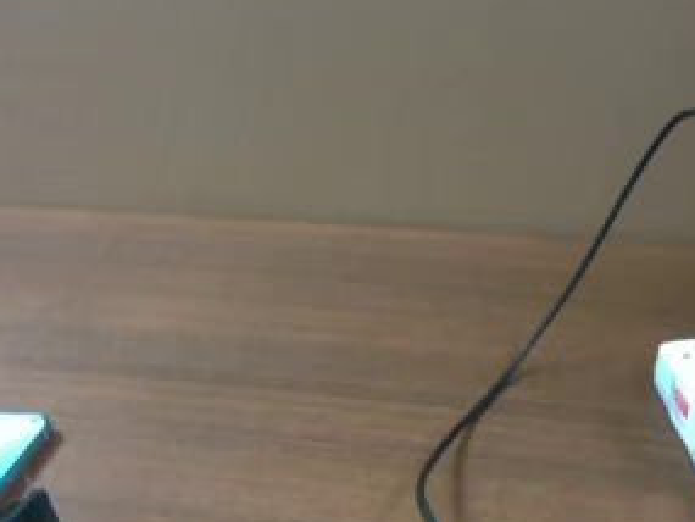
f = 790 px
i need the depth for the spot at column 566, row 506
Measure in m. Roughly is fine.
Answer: 0.35
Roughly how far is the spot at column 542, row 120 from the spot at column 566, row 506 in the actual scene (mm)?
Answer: 329
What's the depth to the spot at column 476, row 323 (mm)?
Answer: 507
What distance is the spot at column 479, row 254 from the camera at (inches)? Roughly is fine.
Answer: 24
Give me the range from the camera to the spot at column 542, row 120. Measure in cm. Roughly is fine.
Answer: 59
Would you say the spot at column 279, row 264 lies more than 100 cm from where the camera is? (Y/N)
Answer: N.
